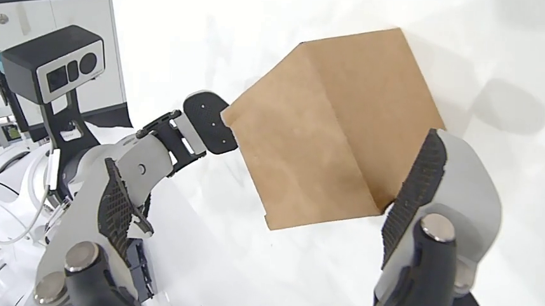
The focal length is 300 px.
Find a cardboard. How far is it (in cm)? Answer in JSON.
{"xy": [332, 131], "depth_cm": 13.6}
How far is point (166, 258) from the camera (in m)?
4.123
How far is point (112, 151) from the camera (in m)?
0.247
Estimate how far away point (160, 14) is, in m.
0.404
